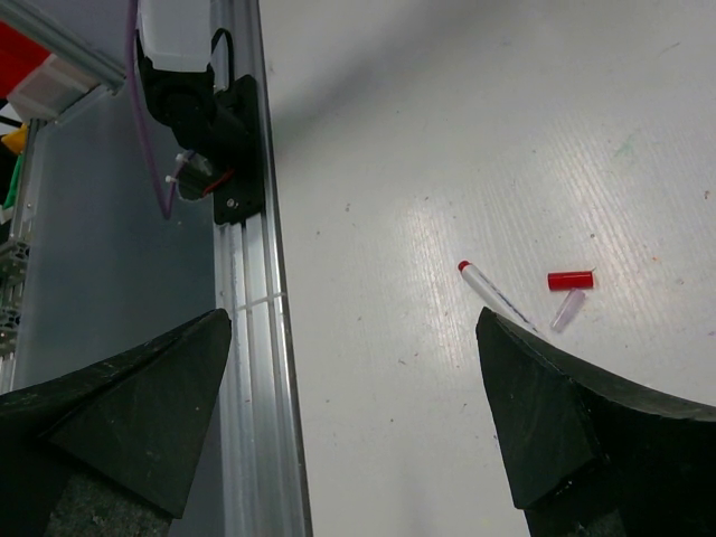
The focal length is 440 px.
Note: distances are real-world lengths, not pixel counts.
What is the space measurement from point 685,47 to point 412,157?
0.229m

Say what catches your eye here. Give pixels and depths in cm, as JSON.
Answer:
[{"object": "white pen", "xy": [498, 293], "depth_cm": 34.8}]

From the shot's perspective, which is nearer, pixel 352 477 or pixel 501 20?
pixel 352 477

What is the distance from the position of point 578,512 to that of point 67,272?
76.0 cm

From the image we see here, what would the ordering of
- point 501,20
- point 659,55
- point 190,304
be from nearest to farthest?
1. point 659,55
2. point 501,20
3. point 190,304

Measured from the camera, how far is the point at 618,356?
0.300 metres

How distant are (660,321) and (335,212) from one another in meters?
0.294

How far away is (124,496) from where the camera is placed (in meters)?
0.087

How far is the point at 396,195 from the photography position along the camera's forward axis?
42.1 cm

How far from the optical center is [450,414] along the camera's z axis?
34.2cm

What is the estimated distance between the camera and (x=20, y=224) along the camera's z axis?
30.54 inches

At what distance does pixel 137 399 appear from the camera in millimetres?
91

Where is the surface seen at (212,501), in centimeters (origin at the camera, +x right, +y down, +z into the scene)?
(-15.1, 23.0, 42.5)

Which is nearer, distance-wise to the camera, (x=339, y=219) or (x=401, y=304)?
(x=401, y=304)

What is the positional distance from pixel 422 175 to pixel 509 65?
0.127 meters

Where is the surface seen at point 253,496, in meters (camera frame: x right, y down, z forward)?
(-0.105, 0.213, 0.404)

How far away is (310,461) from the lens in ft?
1.272

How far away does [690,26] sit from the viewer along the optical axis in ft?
1.101
